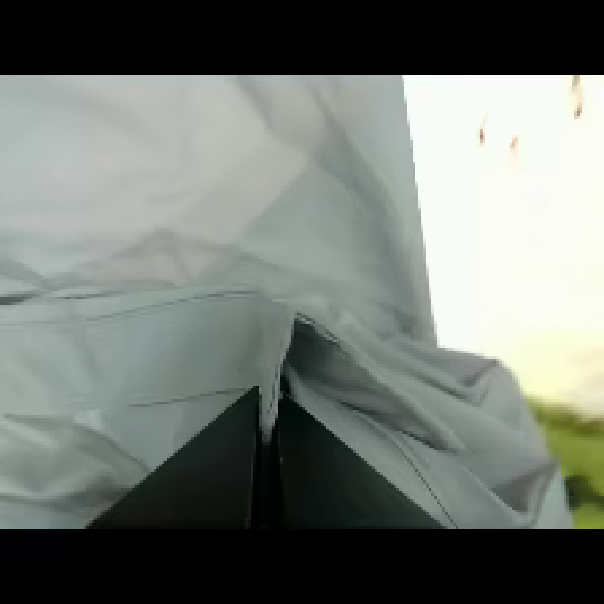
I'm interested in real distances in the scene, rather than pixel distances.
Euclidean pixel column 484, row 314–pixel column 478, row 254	1.0 inches
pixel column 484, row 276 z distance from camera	9.5 inches
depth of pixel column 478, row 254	9.5 inches
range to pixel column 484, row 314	9.7 inches
